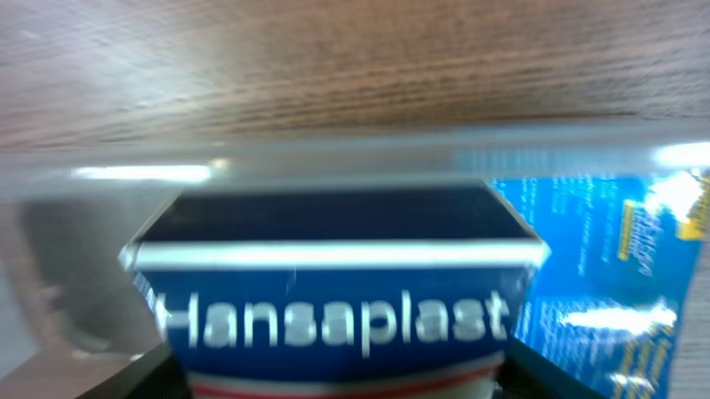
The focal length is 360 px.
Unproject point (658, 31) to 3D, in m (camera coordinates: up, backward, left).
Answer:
(0.058, -0.125, -0.107)

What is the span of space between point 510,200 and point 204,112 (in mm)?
129

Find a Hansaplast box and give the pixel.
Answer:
(334, 316)

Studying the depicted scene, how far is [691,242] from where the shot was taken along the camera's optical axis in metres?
0.144

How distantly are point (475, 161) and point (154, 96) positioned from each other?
0.133 meters

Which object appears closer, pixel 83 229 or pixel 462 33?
pixel 462 33

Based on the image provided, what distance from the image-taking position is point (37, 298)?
7.22 inches

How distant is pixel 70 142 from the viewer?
156 mm

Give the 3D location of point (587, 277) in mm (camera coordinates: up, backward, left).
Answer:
(-33, -150, -99)

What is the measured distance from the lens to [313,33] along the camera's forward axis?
0.135m

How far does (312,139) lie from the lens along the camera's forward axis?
147mm

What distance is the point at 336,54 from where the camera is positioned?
13.6cm

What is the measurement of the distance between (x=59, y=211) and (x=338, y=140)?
0.137 meters

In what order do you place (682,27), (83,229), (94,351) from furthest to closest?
(94,351) > (83,229) > (682,27)

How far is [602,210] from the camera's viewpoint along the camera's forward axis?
14.3cm

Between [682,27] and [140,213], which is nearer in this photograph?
[682,27]

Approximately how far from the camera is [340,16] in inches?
5.21

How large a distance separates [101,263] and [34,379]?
9.4cm
